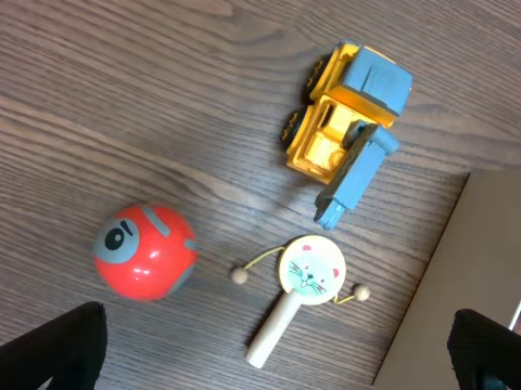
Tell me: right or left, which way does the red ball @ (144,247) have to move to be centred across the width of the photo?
right
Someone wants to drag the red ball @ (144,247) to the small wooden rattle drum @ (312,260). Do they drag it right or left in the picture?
right
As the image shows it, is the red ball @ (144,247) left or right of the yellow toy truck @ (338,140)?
left
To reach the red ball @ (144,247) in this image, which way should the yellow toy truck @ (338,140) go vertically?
down
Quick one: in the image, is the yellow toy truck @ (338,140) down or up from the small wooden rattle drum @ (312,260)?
up
